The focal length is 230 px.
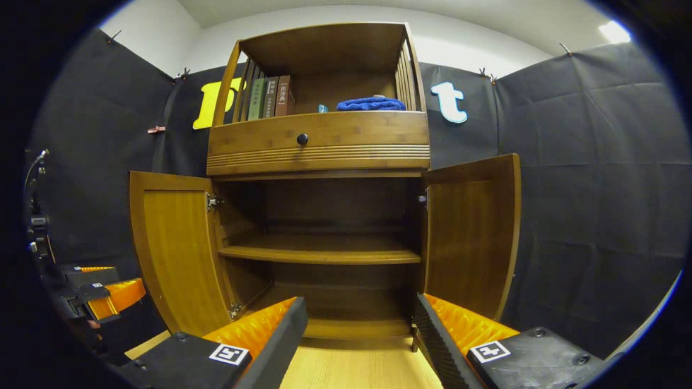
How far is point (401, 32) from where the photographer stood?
58.2cm

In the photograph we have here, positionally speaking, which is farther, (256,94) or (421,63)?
(421,63)

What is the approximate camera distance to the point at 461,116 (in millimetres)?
1081

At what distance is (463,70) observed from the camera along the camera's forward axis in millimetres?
1118

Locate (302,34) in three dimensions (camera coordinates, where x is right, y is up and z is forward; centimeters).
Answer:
(-16.2, 63.1, 59.2)

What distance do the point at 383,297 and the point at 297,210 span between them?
550mm

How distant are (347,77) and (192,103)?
2.781 ft

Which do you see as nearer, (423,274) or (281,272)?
(423,274)

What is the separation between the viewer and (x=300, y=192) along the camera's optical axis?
3.016ft

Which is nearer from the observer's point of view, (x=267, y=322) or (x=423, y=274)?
(x=267, y=322)

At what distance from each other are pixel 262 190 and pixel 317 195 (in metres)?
0.23

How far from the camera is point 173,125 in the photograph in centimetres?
92.5

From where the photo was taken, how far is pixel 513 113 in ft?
3.19

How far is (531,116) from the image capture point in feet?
2.76

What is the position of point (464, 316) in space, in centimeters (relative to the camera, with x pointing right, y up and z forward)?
(6.5, -7.8, 9.8)

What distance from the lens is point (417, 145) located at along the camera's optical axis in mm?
488

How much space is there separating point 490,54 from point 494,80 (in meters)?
0.35
